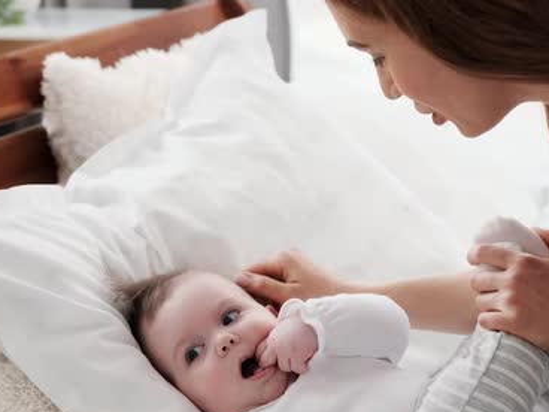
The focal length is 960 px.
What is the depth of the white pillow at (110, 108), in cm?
157.4
